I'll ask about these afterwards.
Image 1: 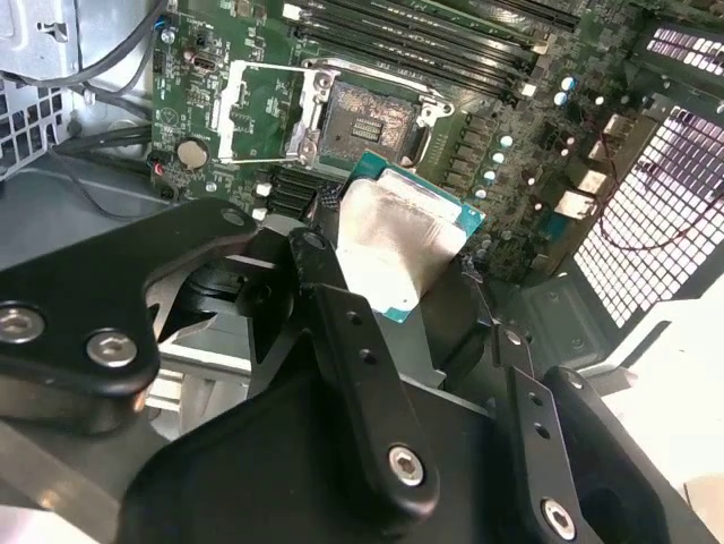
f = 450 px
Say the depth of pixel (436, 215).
Pixel (436, 215) sits 140 millimetres from the camera.
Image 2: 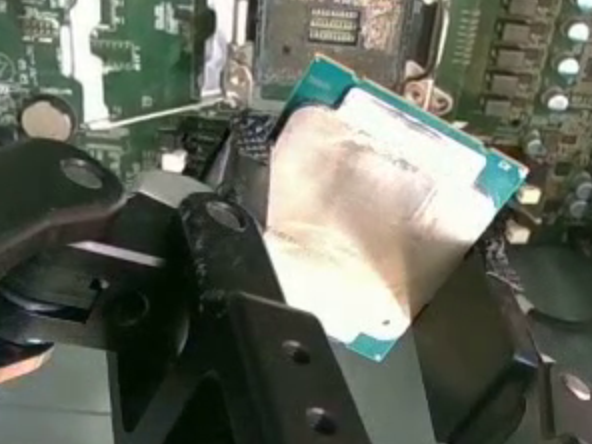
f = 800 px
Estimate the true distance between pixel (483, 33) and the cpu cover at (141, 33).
The 3D distance between pixel (483, 33) and the cpu cover at (141, 33) comes to 132 millimetres.
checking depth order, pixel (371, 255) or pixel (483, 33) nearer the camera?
In the depth comparison of pixel (371, 255) and pixel (483, 33), the closer one is pixel (371, 255).
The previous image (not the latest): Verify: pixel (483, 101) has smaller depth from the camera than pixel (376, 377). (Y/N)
N
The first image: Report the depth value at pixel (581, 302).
The camera depth at pixel (581, 302) is 291 millimetres.
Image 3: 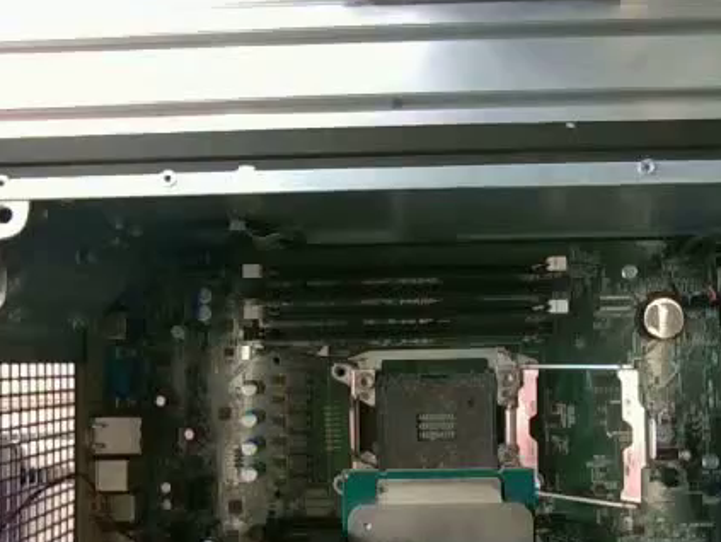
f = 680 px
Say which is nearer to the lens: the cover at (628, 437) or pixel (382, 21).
Of pixel (382, 21) and the cover at (628, 437), the one nearer the lens is the cover at (628, 437).
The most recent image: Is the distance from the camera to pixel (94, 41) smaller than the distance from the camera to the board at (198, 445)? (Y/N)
N
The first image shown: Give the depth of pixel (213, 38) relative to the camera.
Along the camera's viewing axis, pixel (213, 38) is 275 millimetres out.
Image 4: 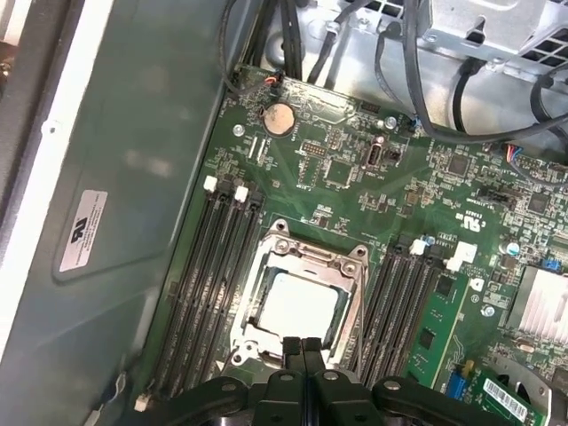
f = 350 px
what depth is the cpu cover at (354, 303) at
Judging by eye, the cpu cover at (354, 303) is 232 millimetres from the camera.
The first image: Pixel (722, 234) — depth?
Pixel (722, 234) appears at a camera distance of 207 millimetres.
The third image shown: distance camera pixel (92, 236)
Relative to the camera, pixel (92, 236) sits at a depth of 269 millimetres.
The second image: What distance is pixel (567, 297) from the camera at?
From the lens, pixel (567, 297) is about 329 millimetres away.
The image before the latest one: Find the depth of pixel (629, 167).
From where the picture was taken, pixel (629, 167) is about 191 millimetres away.
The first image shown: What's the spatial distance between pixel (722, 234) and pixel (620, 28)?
The 3D distance between pixel (722, 234) and pixel (620, 28) comes to 141 millimetres.
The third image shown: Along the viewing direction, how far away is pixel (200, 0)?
Pixel (200, 0) sits 395 millimetres from the camera.
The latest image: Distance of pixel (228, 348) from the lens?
Relative to the camera, pixel (228, 348) sits at a depth of 236 millimetres.
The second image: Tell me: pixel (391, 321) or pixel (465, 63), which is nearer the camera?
Of pixel (391, 321) and pixel (465, 63), the shallower in depth is pixel (391, 321).
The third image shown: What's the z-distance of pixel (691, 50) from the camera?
The distance from the camera to pixel (691, 50) comes out to 365 millimetres.
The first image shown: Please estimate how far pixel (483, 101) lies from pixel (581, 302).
The 3D distance between pixel (483, 101) and pixel (581, 302) comes to 146 millimetres.
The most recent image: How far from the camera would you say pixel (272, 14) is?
Relative to the camera, pixel (272, 14) sits at a depth of 248 millimetres.
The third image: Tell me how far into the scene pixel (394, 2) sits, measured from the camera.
From the lens, pixel (394, 2) is about 383 millimetres away.
